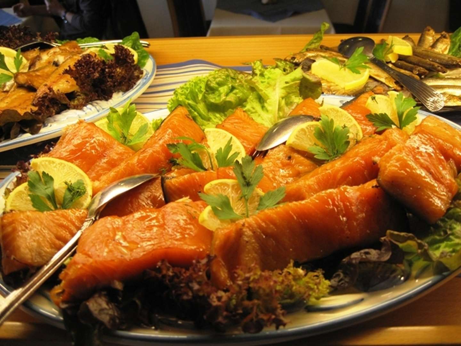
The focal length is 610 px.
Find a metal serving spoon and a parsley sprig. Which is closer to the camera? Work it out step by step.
Metal serving spoon: pixel (405, 79), depth ≈ 81.8 cm
Parsley sprig: pixel (246, 189), depth ≈ 52.6 cm
Comparison: 52.6 < 81.8
Closer: parsley sprig
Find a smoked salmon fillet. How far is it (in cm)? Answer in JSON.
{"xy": [305, 230], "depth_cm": 51.3}
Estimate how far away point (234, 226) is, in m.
0.501
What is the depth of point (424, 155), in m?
0.525
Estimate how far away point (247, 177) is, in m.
0.532
